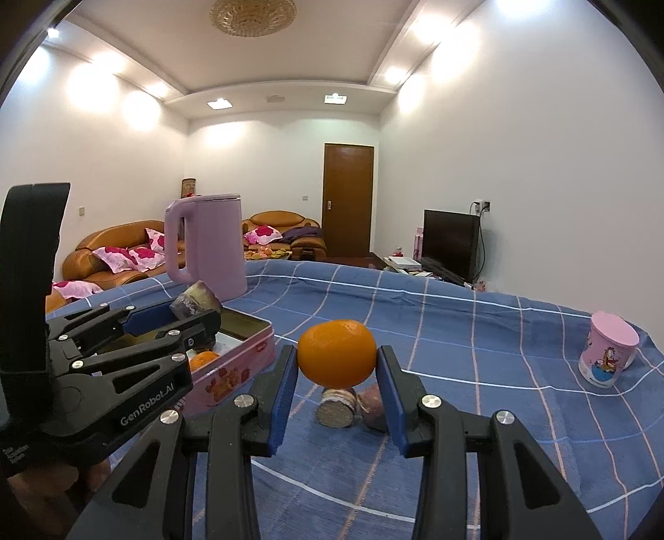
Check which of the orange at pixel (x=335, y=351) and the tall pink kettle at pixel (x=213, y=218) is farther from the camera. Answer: tall pink kettle
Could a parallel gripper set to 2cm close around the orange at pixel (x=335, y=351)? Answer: Nope
